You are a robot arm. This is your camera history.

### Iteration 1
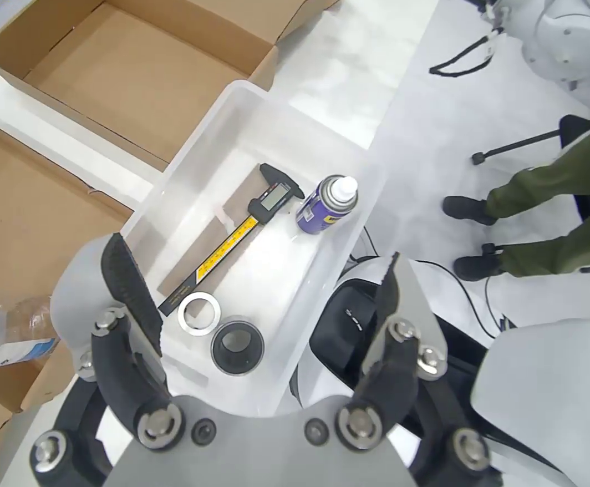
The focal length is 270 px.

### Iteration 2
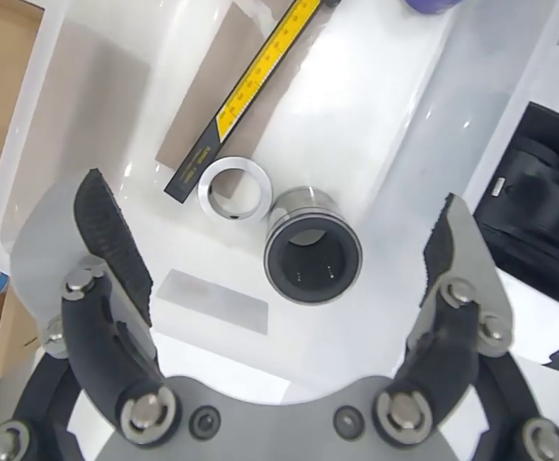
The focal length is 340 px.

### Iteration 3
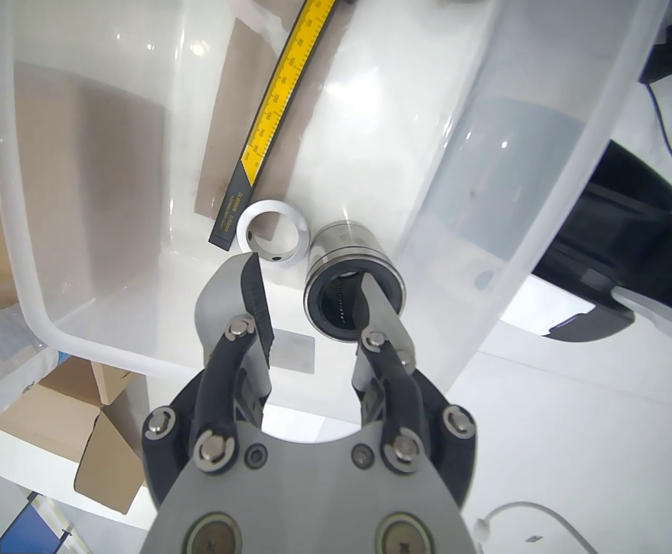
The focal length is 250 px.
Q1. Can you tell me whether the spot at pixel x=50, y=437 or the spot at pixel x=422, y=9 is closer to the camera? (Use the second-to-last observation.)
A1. spot at pixel x=50, y=437

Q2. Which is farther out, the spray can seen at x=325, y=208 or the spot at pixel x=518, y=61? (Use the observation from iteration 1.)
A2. spot at pixel x=518, y=61

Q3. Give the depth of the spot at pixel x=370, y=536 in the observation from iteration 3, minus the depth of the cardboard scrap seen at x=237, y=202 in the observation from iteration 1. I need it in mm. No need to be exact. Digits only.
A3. -305

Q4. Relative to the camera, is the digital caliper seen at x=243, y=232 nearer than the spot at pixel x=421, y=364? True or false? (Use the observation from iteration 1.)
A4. False

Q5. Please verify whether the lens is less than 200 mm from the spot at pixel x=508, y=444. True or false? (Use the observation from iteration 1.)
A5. False

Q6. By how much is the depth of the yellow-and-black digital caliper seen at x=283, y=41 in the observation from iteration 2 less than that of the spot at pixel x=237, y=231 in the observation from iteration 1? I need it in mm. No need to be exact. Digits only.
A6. 132

